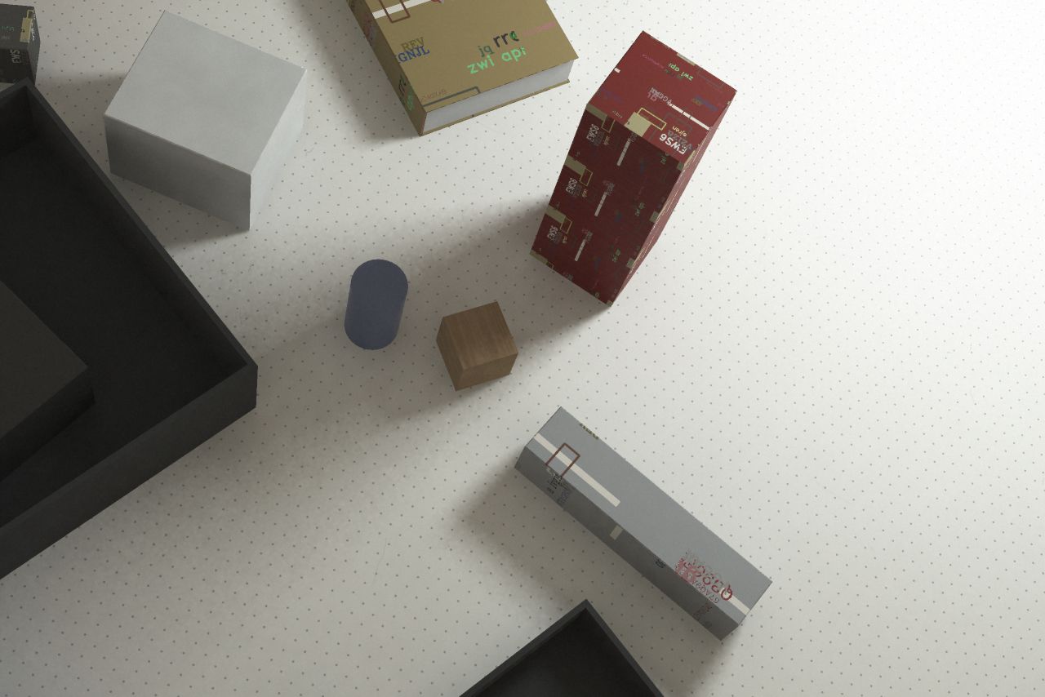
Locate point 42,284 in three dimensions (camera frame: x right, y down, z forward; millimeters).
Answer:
(-330, -44, 1119)

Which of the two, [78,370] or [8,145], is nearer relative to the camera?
[78,370]

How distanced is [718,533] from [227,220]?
1.350 ft

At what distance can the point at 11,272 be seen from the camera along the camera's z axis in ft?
3.672

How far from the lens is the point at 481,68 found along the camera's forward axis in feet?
3.964

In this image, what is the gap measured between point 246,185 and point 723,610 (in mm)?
427

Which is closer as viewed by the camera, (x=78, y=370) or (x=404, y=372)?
(x=78, y=370)

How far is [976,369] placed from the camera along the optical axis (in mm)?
1219

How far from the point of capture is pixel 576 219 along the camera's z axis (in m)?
1.118

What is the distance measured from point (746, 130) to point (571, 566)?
0.384m

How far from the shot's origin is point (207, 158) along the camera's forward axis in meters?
1.091

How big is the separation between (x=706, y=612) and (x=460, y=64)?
43.9cm

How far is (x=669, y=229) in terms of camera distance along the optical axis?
1.222 meters

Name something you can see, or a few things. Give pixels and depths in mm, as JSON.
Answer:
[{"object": "cylinder", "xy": [375, 304], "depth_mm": 1085}]

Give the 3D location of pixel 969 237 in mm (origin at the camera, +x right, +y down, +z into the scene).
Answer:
(347, -86, 1264)

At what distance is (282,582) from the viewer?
42.11 inches

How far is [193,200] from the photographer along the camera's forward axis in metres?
1.153

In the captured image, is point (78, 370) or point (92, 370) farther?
point (92, 370)
